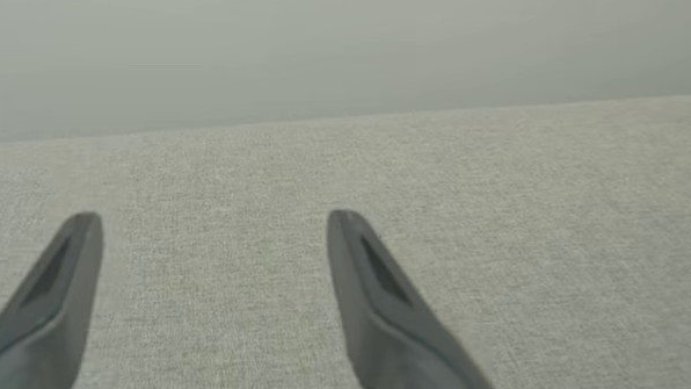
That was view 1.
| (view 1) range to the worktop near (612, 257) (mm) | 300 |
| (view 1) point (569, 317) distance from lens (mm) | 265 |
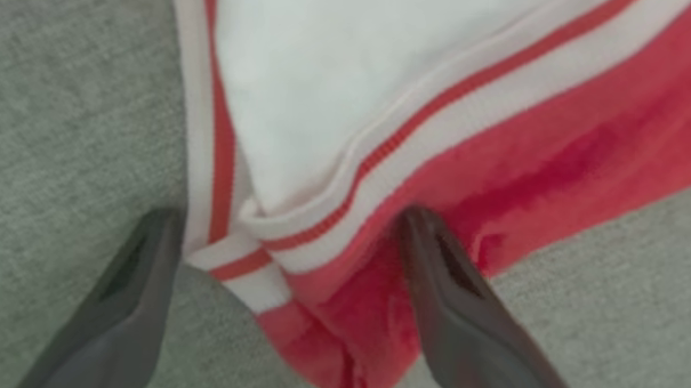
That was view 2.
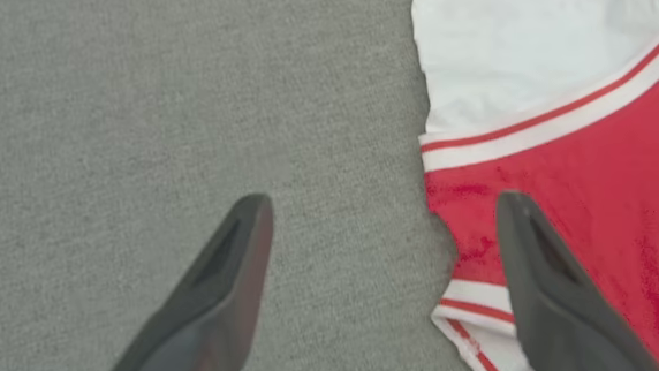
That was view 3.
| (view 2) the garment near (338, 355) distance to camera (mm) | 106 |
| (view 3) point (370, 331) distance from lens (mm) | 223 |
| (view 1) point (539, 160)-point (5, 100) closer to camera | point (539, 160) |
